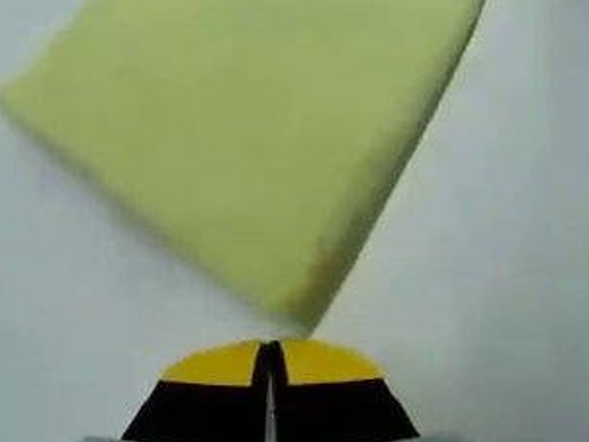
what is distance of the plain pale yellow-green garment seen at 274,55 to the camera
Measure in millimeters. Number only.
183
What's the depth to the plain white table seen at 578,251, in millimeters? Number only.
132
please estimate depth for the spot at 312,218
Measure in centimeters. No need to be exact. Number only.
15
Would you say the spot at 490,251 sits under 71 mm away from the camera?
No
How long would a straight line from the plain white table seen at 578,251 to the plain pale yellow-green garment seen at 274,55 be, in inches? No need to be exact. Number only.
6
